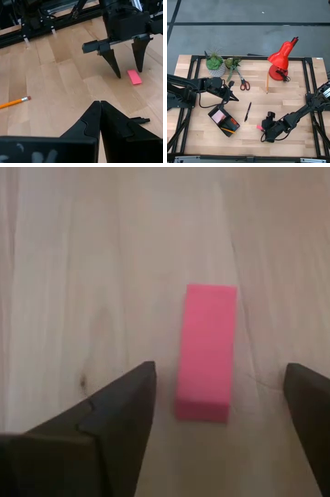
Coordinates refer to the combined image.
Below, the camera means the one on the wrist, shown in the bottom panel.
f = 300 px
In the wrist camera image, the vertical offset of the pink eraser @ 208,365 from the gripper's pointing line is 1 cm up.
